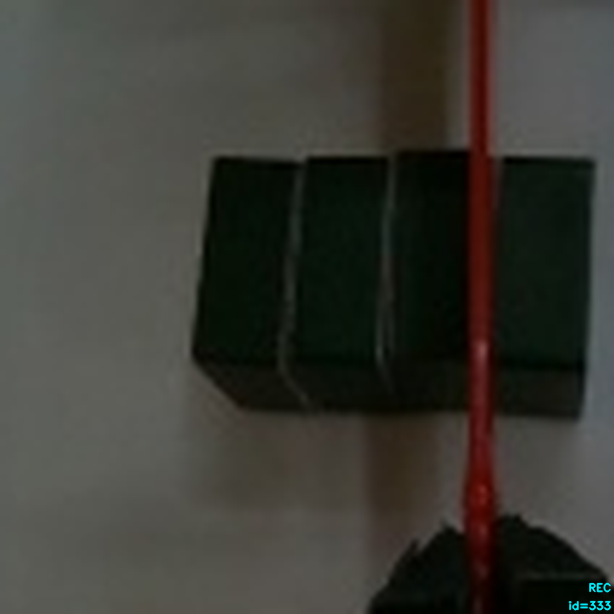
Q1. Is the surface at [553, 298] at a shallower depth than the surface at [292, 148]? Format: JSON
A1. {"answer": true}

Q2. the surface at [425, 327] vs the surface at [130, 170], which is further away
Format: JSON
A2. {"answer": "surface at [130, 170]"}

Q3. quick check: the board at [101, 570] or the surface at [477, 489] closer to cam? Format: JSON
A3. {"answer": "surface at [477, 489]"}

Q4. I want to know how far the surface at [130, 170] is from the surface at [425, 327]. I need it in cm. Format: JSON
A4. {"answer_cm": 10.7}

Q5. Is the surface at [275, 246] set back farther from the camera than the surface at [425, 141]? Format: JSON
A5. {"answer": false}

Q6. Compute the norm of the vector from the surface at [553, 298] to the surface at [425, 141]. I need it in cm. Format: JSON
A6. {"answer_cm": 7.0}

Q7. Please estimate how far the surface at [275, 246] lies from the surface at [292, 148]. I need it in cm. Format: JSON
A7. {"answer_cm": 5.5}

